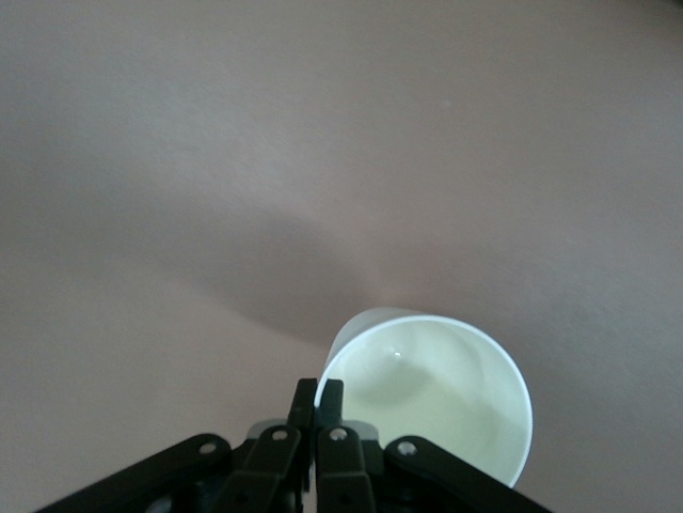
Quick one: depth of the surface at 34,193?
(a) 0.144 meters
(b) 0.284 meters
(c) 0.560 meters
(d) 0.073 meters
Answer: b
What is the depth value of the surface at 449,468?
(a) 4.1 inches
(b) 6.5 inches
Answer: a
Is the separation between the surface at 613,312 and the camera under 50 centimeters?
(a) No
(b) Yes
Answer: b
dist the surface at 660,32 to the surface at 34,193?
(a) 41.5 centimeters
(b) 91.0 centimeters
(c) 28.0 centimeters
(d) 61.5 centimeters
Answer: a
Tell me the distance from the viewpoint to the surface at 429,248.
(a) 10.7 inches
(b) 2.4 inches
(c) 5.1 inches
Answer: a
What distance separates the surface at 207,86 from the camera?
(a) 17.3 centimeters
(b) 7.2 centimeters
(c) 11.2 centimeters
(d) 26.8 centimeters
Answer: d
